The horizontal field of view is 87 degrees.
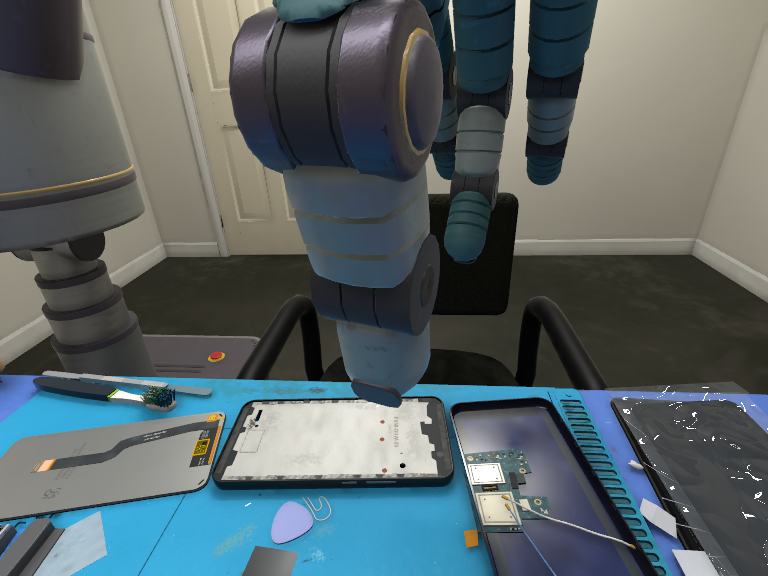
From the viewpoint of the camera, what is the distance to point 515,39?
2043mm

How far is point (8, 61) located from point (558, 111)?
2.577 ft

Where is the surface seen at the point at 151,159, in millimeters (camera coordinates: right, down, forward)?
(-1434, -793, 2484)

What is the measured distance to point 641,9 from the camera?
76.53 inches

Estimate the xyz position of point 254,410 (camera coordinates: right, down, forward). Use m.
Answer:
(-0.098, 0.093, 0.305)

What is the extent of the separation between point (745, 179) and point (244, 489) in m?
2.73

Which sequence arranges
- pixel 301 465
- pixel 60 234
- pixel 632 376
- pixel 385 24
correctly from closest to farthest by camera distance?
pixel 385 24
pixel 301 465
pixel 60 234
pixel 632 376

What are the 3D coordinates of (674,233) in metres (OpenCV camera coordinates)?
(1.737, -0.326, 2.408)

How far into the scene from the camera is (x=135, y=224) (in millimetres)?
2482

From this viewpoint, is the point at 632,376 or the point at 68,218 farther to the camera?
the point at 632,376

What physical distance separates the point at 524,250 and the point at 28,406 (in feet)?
8.23

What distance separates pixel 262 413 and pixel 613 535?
0.23 m

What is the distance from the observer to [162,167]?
2501 millimetres

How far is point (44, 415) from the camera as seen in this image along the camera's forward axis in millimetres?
319

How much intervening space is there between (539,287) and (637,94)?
112.6 centimetres

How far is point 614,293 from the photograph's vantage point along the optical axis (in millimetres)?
2044

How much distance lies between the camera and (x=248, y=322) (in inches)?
76.13

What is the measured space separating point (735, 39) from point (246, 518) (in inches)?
111.52

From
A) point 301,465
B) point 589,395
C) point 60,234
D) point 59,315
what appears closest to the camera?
point 301,465

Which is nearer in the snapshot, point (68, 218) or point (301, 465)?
point (301, 465)

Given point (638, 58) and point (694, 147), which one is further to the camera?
point (694, 147)

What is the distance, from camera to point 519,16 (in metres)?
2.00

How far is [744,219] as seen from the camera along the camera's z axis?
2.06 metres
